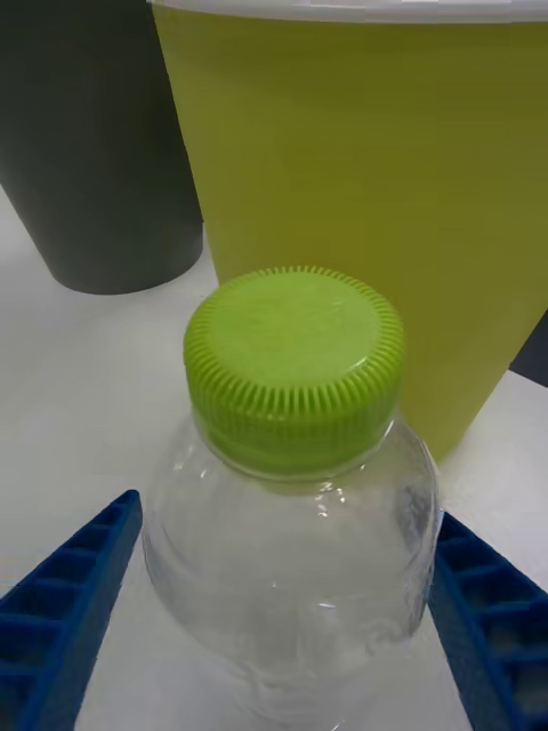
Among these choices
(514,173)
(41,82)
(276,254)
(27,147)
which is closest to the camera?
(514,173)

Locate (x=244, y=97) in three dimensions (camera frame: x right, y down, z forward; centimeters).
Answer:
(-0.7, -7.8, 12.7)

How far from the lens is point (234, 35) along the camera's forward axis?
11.5 cm

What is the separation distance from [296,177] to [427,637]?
214 mm

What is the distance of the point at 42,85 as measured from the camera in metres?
0.280

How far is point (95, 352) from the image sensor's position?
36.4cm

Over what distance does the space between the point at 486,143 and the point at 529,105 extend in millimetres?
11

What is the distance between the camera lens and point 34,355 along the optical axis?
1.196 feet

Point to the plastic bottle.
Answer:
(295,503)

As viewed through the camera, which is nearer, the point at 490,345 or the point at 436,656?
the point at 490,345

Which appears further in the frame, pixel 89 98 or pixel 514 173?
pixel 89 98

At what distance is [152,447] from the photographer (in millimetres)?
298

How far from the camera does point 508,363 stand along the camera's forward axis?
222 millimetres

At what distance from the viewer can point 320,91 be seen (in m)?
0.114

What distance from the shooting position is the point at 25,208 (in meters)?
0.365

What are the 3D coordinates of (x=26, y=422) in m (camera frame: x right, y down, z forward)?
(-0.172, 0.038, 0.317)

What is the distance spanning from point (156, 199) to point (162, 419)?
7.20 inches

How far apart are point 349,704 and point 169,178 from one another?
1.196 feet
